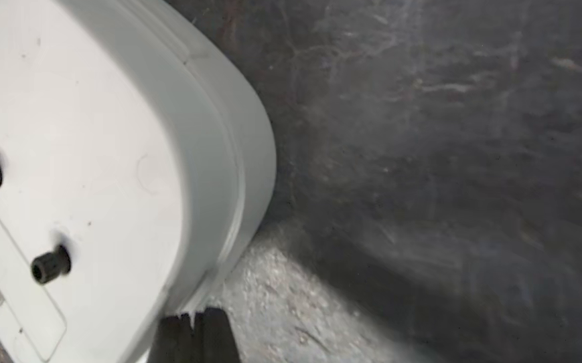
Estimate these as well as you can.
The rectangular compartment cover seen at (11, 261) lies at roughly 0.098 metres from the camera.
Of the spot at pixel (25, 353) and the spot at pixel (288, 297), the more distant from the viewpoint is the spot at pixel (288, 297).
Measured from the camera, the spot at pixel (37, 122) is 0.084 metres away.
